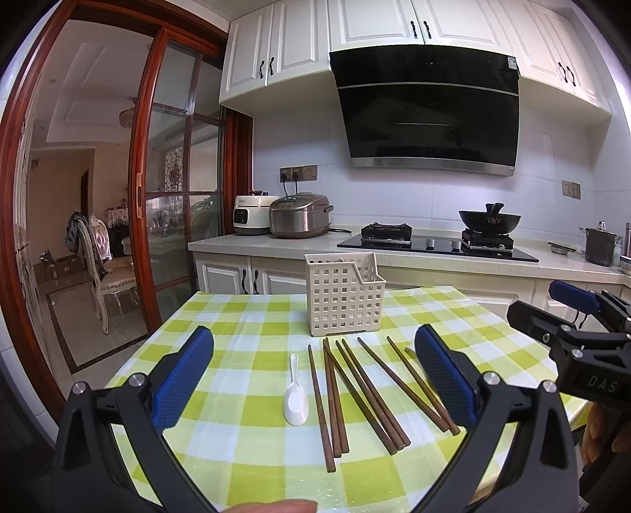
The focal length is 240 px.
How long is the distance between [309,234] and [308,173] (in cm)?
49.6

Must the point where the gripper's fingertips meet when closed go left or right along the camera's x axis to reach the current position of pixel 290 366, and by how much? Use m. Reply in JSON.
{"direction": "left", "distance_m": 0.038}

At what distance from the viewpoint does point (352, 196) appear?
1.356 metres

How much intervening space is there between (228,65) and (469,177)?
5.163 ft

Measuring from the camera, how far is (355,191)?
1.342 meters

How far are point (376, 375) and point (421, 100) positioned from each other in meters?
1.114

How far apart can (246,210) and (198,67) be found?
42.11 inches

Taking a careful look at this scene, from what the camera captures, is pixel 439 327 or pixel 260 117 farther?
pixel 260 117

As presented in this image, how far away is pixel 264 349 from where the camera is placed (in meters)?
0.407

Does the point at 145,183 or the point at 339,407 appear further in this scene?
the point at 145,183

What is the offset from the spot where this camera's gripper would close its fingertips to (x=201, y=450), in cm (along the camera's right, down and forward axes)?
(-12.6, 17.7, 5.5)

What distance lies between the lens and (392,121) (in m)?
0.984

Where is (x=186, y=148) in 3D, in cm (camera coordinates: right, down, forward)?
(-76.1, -65.9, 119.0)

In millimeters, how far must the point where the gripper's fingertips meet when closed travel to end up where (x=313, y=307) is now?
312

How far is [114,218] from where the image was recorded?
10.609ft

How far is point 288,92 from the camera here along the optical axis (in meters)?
1.124

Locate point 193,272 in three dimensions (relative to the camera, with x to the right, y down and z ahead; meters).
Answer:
(-0.755, 0.076, 1.388)

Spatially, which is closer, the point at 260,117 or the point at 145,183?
the point at 145,183

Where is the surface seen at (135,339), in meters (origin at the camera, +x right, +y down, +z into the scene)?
(-1.518, 0.673, 1.562)

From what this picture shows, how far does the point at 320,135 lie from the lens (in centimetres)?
134.5

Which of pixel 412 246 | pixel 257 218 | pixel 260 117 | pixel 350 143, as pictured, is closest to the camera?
pixel 412 246

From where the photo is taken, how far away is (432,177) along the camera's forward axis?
115.4 cm

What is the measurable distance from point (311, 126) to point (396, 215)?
0.752 meters

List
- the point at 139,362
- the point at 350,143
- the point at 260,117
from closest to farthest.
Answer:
the point at 139,362
the point at 350,143
the point at 260,117

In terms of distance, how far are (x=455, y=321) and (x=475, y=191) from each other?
37.71 inches

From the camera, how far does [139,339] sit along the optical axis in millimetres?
1572

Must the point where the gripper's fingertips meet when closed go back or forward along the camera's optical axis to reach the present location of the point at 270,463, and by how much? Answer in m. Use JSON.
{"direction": "forward", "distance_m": 0.053}
